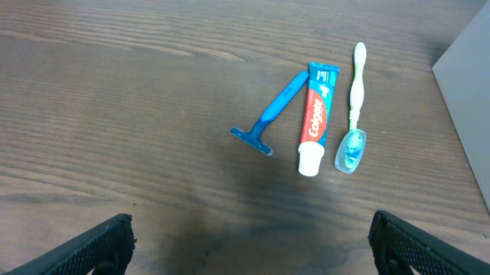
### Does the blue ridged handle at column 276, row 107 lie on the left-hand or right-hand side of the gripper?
Hmm, right.

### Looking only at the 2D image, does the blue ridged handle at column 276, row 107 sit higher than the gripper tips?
Yes.

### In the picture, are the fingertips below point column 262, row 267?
No.

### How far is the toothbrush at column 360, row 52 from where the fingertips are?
Looks like 28.1cm.

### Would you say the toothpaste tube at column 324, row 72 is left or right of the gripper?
Right, judging by the image.

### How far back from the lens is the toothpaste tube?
27.1cm or so.

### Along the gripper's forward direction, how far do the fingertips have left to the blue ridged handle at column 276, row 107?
Approximately 15.4cm.

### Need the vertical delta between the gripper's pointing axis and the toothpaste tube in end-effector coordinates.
Approximately 1.7cm up.

